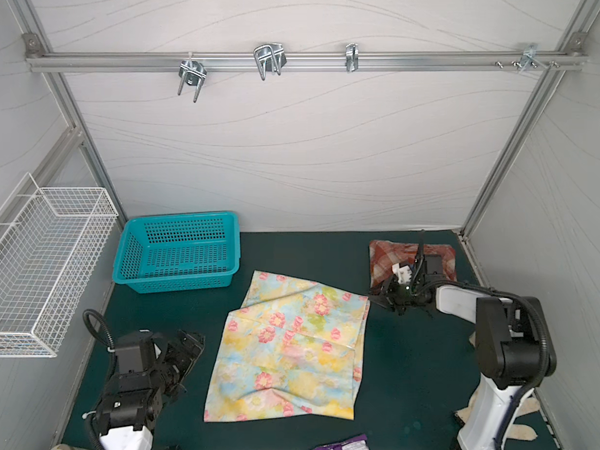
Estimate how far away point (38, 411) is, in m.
0.806
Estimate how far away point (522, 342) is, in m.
0.548
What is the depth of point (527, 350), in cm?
53.6
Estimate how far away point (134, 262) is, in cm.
110.7
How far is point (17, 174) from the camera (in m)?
0.755
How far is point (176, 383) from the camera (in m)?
0.681
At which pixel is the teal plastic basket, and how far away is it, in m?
(197, 251), 1.188 m
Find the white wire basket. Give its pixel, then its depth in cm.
(22, 286), 70.1 cm
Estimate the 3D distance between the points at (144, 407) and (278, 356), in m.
0.452
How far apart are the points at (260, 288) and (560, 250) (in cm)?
77.9
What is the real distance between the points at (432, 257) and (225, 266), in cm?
62.1
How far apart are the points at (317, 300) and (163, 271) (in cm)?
49.5
